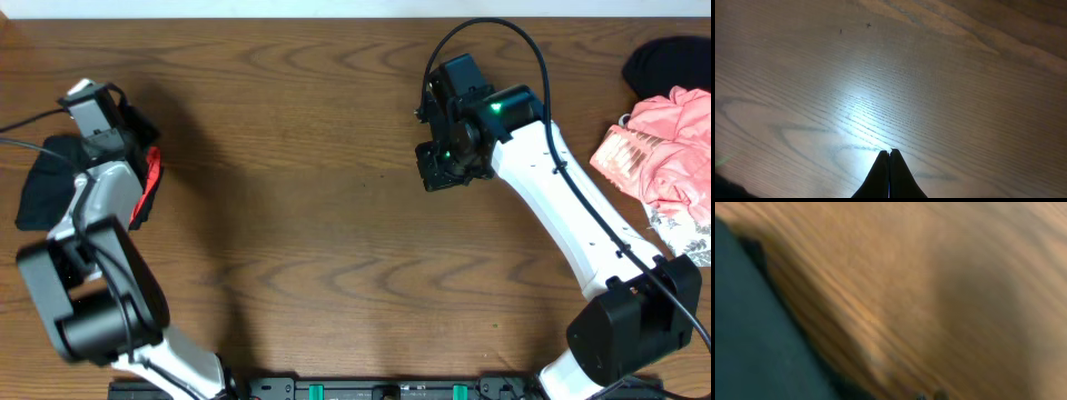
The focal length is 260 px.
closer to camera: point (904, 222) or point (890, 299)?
point (890, 299)
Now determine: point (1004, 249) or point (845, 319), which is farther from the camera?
point (1004, 249)
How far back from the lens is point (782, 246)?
approximately 226 millimetres
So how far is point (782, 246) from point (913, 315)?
approximately 119 millimetres
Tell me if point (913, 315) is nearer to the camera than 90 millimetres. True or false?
false
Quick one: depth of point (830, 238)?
approximately 232 millimetres
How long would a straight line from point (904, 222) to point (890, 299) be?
approximately 79 millimetres
